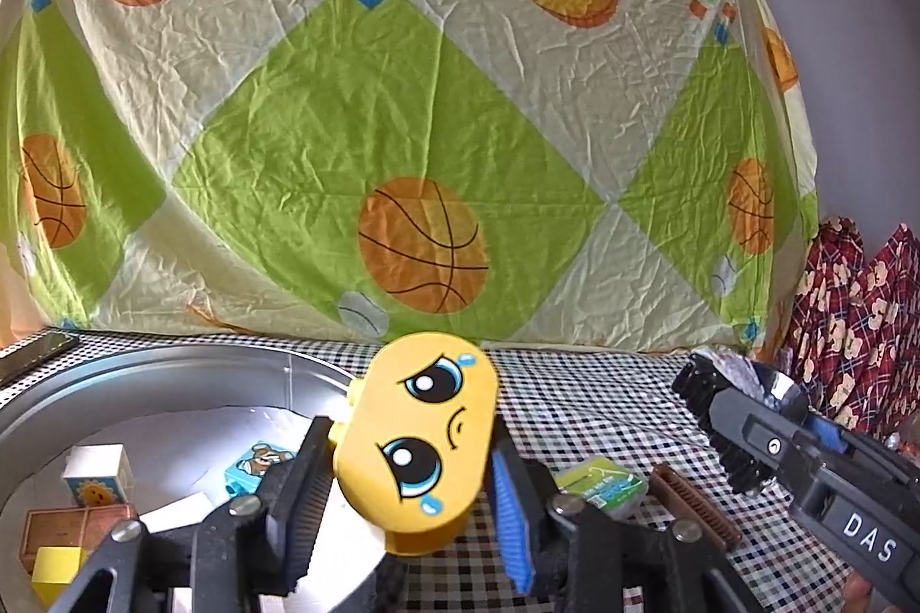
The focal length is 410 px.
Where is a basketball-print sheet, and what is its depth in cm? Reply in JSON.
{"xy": [350, 102], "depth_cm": 39.9}
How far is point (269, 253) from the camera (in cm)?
45.7
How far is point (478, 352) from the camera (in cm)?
12.0
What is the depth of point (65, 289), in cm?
41.3
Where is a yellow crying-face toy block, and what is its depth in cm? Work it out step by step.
Pixel: (413, 447)
Edge pixels: (351, 414), (484, 470)
Size in the image = sqrt((484 - 351)^2 + (470 - 414)^2) = 144 px
Actual size: about 3.8 cm
Depth = focal length * actual size / size in the image = 410 * 3.8 / 144 = 10.8 cm
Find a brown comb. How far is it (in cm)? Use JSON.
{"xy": [677, 496], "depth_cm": 22.5}
